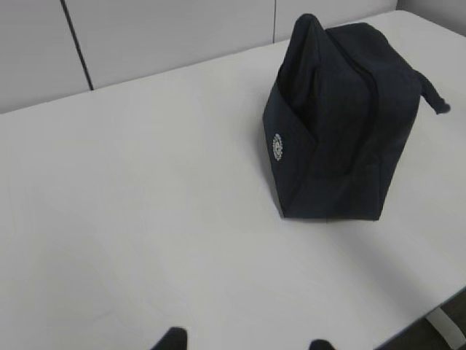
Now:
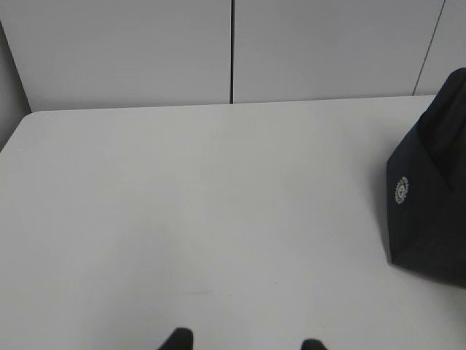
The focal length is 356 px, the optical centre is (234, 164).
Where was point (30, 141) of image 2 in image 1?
out of view
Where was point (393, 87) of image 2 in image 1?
[254, 37]
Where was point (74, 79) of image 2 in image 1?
out of view
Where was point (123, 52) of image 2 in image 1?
out of view
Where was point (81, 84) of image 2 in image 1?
out of view
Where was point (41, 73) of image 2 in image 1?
out of view
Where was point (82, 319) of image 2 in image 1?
out of view
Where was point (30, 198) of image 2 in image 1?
out of view
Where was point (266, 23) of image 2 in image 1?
out of view
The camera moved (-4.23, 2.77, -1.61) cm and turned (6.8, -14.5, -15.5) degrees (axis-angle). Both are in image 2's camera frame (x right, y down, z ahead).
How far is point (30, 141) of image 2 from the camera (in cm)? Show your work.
In image 1: out of view, so can't triangulate
Depth by eye ≈ 54.7 cm
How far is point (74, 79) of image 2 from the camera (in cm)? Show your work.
In image 1: out of view, so can't triangulate
Depth by eye ≈ 62.3 cm
